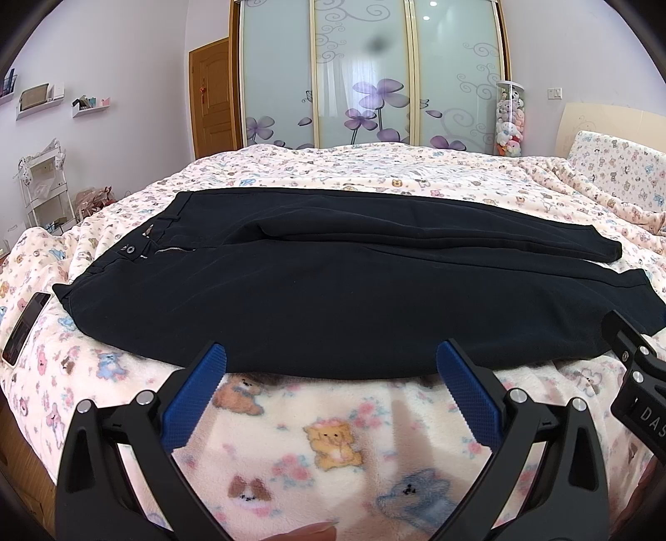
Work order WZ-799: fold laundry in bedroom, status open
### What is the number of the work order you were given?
The work order number is WZ-799.

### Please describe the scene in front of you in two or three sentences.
I'm in a bedroom, facing a bed with a pale, fuzzy cover printed with animals and flowers, and a dark pair of trousers is laid across it. Behind the bed are frosted sliding panels with purple flowers, next to a brown door. Small shelves hang on the pale wall to the left, and my two blue-padded gripper fingers are in the foreground.

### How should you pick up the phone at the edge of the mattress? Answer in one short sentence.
Grip it gently by its sides so that it doesn't slip off the edge or get its screen scratched.

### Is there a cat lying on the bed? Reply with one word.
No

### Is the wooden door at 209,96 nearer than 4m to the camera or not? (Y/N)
Y

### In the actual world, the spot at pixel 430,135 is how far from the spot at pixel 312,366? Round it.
It's about 2.3m.

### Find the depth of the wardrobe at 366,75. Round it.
Somewhere near 1.7m.

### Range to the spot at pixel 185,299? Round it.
I'd say 0.2m.

